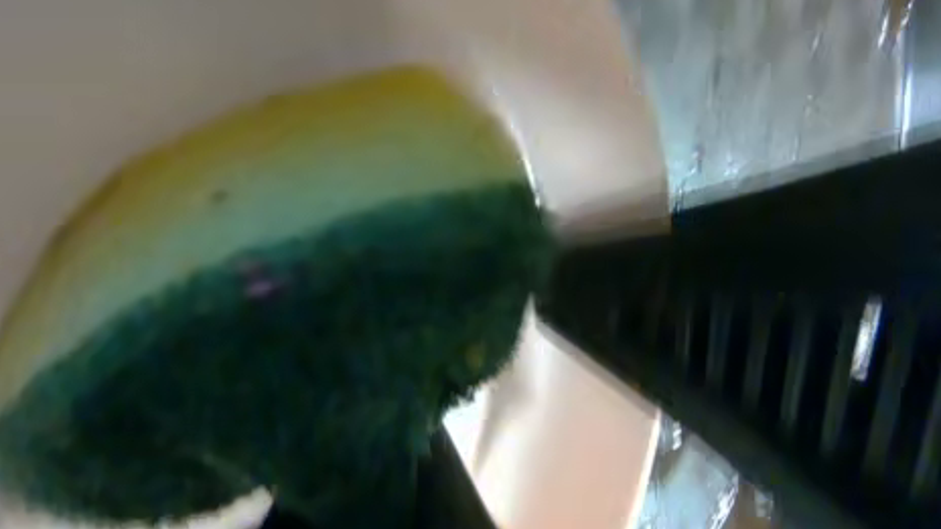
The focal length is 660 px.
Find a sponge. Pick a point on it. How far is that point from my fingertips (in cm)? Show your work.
Where the fingertips would meet: pixel (376, 434), depth ≈ 9.5 cm
Sponge: pixel (185, 353), depth ≈ 7.8 cm
Ahead = object depth - fingertip depth = 7.8 - 9.5 = -1.7 cm
Right of the fingertips ≈ -2.3 cm
Down from the fingertips ≈ -1.6 cm
Distance = √(ahead² + right² + down²) = √((-1.7)² + (-2.3)² + (-1.6)²) = 3.3 cm
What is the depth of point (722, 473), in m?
0.182
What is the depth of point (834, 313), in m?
0.080
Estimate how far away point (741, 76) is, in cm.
14.6
